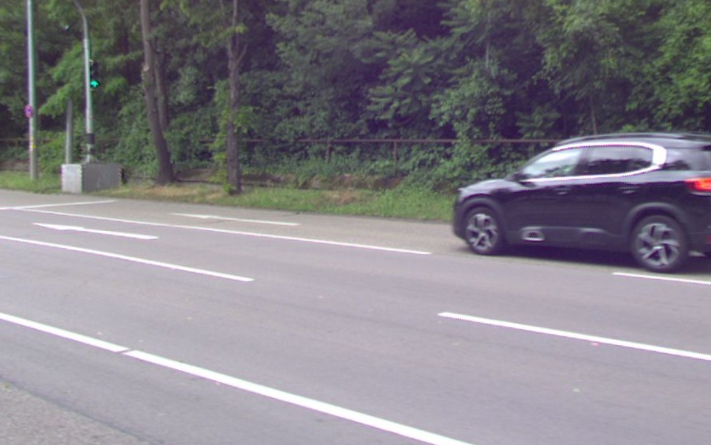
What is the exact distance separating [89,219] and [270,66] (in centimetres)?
803

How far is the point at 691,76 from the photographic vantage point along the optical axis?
1467 centimetres

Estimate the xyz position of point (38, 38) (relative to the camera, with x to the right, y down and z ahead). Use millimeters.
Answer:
(-12795, -7288, 34905)

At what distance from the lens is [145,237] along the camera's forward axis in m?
15.0

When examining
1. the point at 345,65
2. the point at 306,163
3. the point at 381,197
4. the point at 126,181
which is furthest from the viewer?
the point at 126,181

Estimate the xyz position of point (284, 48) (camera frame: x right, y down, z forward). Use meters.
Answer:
(-2.11, -5.11, 25.50)

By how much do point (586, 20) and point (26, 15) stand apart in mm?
27281

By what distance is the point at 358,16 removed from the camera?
2129 centimetres

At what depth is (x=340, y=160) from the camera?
22.3 meters

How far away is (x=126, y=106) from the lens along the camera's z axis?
97.7 feet

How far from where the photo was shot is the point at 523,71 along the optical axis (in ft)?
69.8

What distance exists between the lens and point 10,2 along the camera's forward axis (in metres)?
38.0

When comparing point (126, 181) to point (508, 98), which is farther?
point (126, 181)

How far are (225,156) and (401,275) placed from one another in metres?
14.0

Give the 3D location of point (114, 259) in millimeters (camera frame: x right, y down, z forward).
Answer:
(-3255, 471, 11872)

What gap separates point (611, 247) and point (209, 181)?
671 inches

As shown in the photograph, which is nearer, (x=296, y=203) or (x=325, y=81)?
(x=296, y=203)

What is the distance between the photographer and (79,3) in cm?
2847

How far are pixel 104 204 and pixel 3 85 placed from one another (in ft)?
48.0

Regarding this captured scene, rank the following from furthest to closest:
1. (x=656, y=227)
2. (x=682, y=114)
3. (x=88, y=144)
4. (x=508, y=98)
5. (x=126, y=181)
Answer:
(x=88, y=144)
(x=126, y=181)
(x=508, y=98)
(x=682, y=114)
(x=656, y=227)

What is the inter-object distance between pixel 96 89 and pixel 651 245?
896 inches

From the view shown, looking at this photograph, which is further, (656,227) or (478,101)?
(478,101)

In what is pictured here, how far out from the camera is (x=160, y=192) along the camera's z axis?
25692 mm
